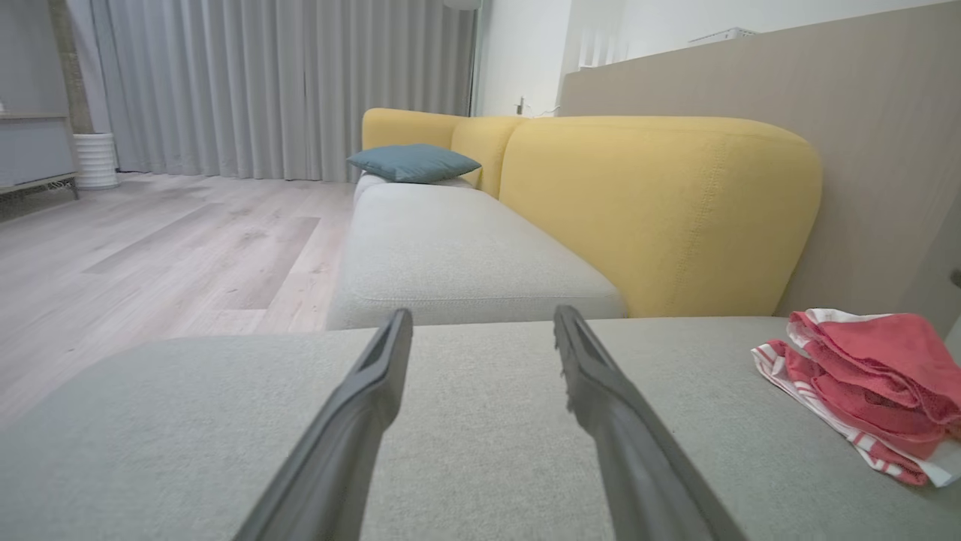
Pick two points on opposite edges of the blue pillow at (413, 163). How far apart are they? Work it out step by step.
Physical size: about 62.0 cm
Edge pixels: (351, 163), (480, 163)
Size in the image = 480 - 351 = 129 px
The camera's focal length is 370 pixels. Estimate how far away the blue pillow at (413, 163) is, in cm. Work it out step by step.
Distance from the camera = focal length * physical size / size in the image = 370 * 62.0 / 129 = 177.8 cm
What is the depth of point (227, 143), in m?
3.126
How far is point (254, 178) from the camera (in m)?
3.260
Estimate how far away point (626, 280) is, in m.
0.784
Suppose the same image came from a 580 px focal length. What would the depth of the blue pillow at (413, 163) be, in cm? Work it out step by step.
Distance from the camera = focal length * physical size / size in the image = 580 * 62.0 / 129 = 278.8 cm
